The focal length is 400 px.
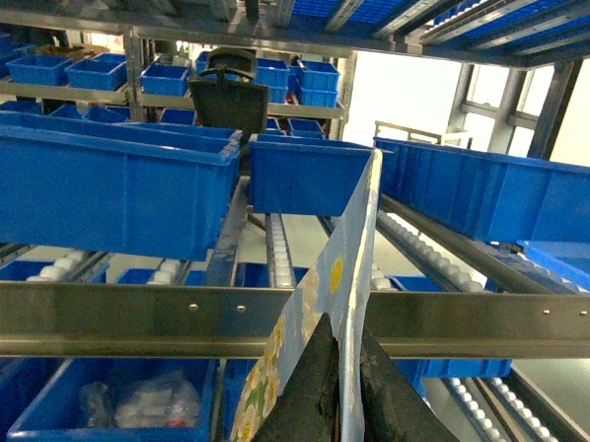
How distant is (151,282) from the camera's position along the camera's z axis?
20.52 inches

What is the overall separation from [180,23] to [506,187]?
969 millimetres

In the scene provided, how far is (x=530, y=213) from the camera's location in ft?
2.478

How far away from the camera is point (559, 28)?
107.0cm

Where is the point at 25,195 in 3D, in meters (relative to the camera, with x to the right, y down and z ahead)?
(-0.400, -0.037, 0.596)

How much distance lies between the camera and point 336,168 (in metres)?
0.884

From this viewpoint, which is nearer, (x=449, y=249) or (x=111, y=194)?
(x=111, y=194)

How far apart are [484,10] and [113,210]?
91.2cm

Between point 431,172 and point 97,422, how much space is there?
1.011 metres

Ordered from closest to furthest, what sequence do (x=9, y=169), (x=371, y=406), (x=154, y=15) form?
(x=371, y=406), (x=9, y=169), (x=154, y=15)

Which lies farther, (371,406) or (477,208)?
(477,208)

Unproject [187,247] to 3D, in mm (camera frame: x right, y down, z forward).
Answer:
(-168, 42, 627)

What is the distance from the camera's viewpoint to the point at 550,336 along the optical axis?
0.551 meters

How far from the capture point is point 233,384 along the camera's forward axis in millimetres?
878

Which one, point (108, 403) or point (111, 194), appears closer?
point (111, 194)

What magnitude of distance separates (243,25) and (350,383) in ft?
4.058

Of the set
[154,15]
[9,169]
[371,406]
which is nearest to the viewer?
[371,406]

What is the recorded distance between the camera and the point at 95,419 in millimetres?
938

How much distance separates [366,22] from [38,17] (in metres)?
0.924

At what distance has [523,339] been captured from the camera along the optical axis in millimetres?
552

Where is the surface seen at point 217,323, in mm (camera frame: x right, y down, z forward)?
(-96, 128, 491)

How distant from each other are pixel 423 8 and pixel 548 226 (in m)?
0.550

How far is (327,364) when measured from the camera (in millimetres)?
76
